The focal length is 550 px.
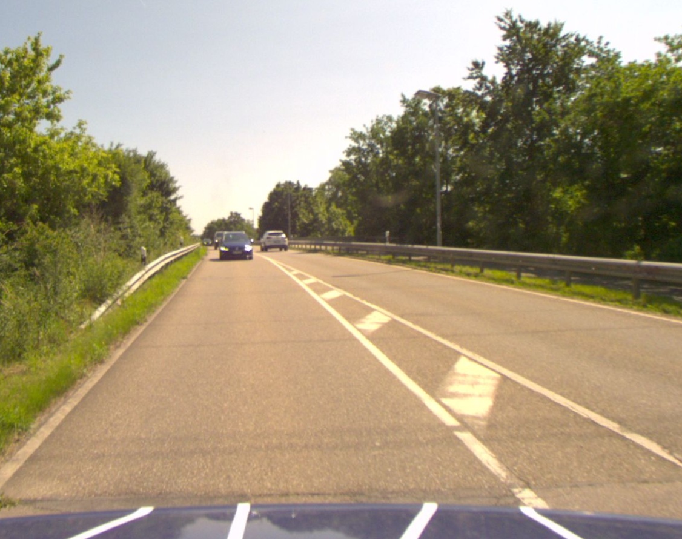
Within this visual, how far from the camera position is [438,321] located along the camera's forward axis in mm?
10159

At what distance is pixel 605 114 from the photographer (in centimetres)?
1724

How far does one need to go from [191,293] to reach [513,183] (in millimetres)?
16100

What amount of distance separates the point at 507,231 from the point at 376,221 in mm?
17625

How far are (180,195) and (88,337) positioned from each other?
2769cm

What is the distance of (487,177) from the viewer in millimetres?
29146

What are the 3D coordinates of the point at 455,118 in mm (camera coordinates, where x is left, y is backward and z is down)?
(-6501, -34272, -9141)

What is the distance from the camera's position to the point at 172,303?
1225cm

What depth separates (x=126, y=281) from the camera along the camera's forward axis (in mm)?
11733

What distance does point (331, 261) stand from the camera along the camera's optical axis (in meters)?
27.4

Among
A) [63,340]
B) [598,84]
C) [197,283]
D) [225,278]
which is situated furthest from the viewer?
[598,84]

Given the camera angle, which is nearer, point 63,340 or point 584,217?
point 63,340

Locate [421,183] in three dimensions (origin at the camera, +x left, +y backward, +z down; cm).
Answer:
(-438, -3349, -513)

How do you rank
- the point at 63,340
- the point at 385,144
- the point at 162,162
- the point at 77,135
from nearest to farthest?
the point at 63,340
the point at 77,135
the point at 162,162
the point at 385,144

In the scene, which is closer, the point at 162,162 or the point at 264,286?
the point at 264,286

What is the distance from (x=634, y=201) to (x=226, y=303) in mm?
14476

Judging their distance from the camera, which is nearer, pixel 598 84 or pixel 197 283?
pixel 197 283

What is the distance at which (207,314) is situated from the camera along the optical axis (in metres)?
10.6

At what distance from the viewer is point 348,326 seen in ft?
31.8

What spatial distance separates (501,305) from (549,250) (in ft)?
37.3

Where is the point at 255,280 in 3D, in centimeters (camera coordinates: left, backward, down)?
(285, -1726, 33)

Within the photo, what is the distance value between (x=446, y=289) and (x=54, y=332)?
10.5 m

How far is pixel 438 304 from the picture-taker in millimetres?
12247
